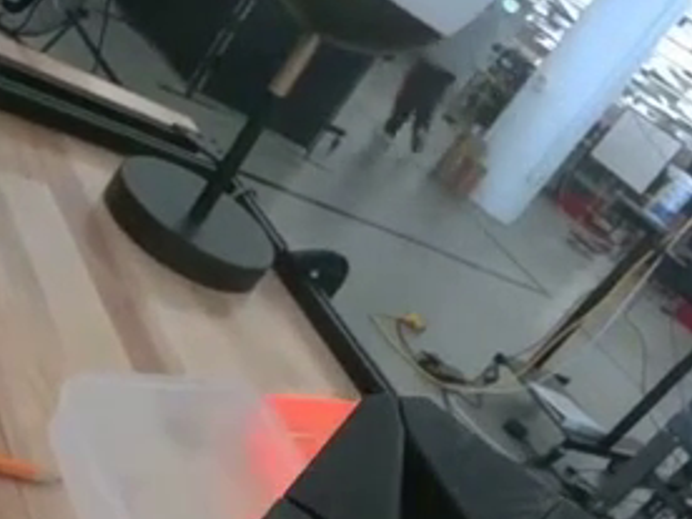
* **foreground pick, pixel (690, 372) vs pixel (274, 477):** pixel (274, 477)
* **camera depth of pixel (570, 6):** 17.1 ft
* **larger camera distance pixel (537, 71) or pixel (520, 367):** pixel (537, 71)
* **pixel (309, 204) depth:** 13.7 ft
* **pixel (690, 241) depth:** 10.4 ft
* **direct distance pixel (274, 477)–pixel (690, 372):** 10.9 ft
